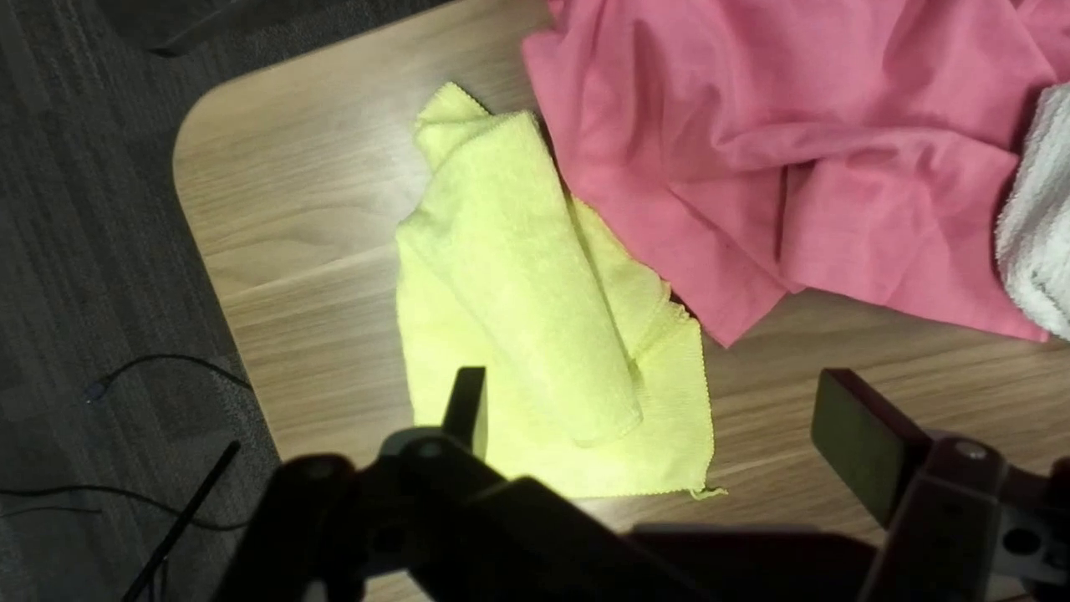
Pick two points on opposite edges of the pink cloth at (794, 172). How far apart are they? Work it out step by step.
Real size: about 21.2 cm
Edges: (562, 172), (1012, 172)
Size in the image = 1012 - 562 = 450 px
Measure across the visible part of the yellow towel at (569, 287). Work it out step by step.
Real size: about 13.9 cm
Edges: (397, 297), (663, 282)
Size in the image = sqrt((663 - 397)^2 + (297 - 282)^2) = 266 px
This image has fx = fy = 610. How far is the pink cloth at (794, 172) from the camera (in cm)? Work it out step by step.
Distance = focal length * real size / size in the image = 610 * 21.2 / 450 = 28.7 cm
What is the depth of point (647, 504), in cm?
34.6
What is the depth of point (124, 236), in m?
1.08
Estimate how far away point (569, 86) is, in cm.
27.1
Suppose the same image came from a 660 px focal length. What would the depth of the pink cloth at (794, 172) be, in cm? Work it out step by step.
Distance = focal length * real size / size in the image = 660 * 21.2 / 450 = 31.1 cm
